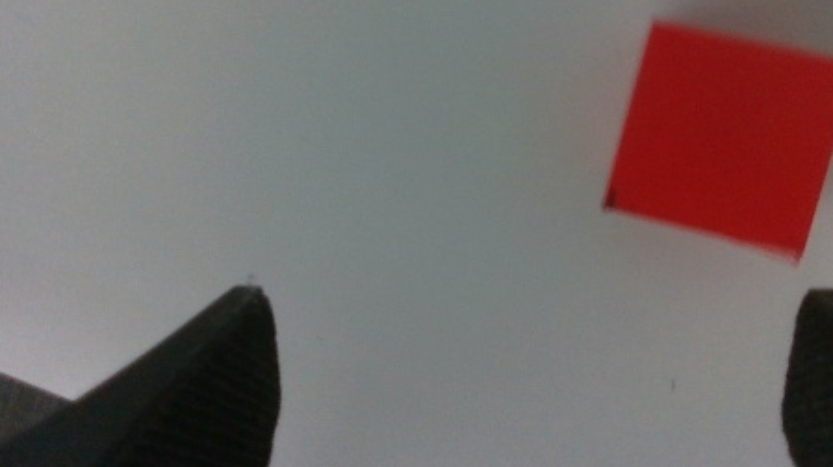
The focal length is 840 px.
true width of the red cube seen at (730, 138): 48 mm
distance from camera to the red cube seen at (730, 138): 199 mm
